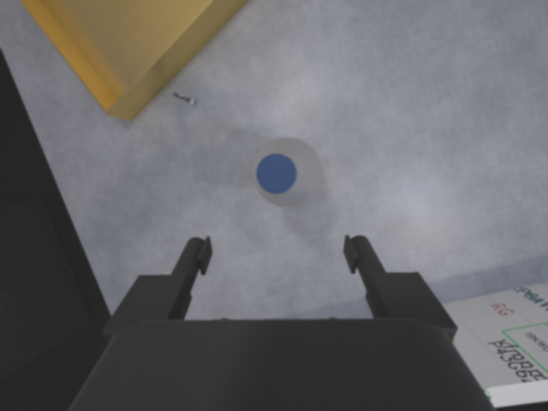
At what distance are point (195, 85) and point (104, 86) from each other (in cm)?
15.2

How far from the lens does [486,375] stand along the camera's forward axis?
9.73 inches

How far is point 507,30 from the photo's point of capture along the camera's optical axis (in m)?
0.311

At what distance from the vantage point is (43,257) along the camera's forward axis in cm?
149.8

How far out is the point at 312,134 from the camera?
1.211 ft

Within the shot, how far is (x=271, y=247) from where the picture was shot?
40.4 centimetres

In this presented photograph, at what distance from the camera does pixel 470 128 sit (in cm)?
33.2

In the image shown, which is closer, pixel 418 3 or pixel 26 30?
pixel 418 3

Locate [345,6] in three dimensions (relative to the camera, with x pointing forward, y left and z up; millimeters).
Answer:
(340, -94, 262)

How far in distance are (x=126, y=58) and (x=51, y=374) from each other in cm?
236.2

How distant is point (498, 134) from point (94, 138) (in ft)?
1.964

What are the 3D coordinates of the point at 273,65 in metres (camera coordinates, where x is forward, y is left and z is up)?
(0.366, 0.001, 0.199)

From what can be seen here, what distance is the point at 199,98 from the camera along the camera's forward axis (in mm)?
392

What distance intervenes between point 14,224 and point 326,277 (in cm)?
182.2

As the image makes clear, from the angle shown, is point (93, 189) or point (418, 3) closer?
point (418, 3)

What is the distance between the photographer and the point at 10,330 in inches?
49.78
